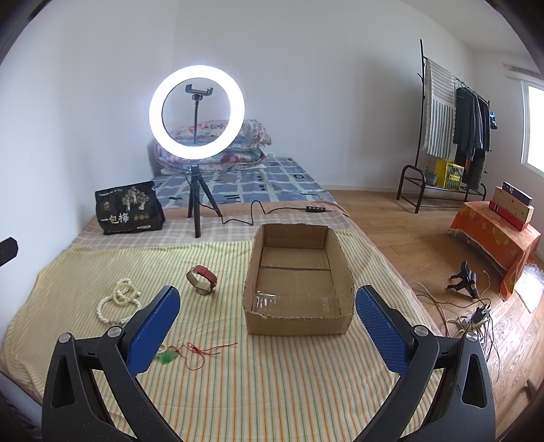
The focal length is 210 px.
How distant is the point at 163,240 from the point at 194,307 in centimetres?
27.6

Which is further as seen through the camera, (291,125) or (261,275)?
(291,125)

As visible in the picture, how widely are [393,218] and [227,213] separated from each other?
1336 mm

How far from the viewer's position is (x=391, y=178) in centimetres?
190.4

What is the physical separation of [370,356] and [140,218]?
2.200 ft

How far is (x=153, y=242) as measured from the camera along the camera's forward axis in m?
0.526

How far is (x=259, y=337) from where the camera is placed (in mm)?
298

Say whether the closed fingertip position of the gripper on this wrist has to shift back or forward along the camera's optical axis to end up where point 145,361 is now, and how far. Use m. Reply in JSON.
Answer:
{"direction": "back", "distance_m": 0.069}

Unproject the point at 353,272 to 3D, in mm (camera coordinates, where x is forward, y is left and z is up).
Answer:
(428, -188, -103)

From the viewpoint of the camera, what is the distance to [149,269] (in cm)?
42.6

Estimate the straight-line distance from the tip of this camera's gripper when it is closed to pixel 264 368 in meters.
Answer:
0.204

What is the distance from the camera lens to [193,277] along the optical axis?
1.286ft

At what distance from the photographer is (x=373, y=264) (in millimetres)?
445

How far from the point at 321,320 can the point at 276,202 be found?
0.560 metres

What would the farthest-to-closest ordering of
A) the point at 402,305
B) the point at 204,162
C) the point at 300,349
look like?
the point at 204,162 > the point at 402,305 > the point at 300,349

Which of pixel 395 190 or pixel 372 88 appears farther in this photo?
pixel 395 190

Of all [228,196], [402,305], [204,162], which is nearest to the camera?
[402,305]

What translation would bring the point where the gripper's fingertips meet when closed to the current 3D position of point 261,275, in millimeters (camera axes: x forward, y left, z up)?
(287, 14, -64)

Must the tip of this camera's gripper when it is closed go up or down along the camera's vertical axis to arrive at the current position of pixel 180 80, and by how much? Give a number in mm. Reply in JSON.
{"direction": "up", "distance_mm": 402}

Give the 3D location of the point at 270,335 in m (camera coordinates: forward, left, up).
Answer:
(0.299, -0.005, -0.173)

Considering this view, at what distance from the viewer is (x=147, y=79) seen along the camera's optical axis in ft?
3.008

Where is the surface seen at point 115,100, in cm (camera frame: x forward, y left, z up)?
(66.0, 72.4, 59.7)

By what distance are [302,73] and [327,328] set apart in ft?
6.017

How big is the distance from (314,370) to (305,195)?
736 mm

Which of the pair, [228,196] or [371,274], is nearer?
[371,274]

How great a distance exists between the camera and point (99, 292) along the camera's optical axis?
0.336m

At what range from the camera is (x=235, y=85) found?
42.4 cm
